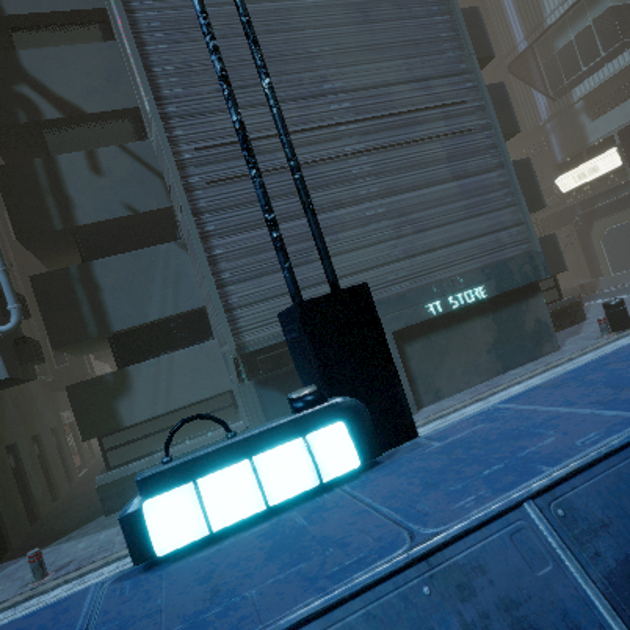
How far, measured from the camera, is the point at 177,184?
11573 millimetres

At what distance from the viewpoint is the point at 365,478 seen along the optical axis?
2.58 metres

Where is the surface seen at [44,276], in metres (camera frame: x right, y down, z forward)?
(-6.99, -1.00, 13.52)

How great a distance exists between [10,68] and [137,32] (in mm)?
4473

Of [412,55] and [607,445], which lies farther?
[412,55]

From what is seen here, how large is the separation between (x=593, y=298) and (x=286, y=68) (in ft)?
65.3

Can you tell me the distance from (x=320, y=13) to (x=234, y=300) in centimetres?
804

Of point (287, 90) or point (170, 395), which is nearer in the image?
point (287, 90)

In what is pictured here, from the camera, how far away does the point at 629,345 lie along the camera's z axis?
3479mm

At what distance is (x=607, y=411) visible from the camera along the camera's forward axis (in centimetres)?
232

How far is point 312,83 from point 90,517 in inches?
505

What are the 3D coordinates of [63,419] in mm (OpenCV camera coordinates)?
(-11068, 4625, 22886)

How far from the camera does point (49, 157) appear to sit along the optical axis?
45.7 ft

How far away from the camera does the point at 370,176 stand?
43.0 feet

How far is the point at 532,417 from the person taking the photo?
2.63 meters

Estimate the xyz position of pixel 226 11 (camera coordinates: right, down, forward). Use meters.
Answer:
(-2.14, -7.48, 12.59)

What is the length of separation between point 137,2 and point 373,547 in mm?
13749

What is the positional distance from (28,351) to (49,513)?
6485 millimetres

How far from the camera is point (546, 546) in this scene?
168 cm

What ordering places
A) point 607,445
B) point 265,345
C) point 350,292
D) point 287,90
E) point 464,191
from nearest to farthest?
1. point 607,445
2. point 350,292
3. point 265,345
4. point 287,90
5. point 464,191

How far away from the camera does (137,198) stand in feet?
47.2

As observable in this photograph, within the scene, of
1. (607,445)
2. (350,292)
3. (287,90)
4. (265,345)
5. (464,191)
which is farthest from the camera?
(464,191)

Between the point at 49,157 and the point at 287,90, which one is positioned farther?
the point at 49,157
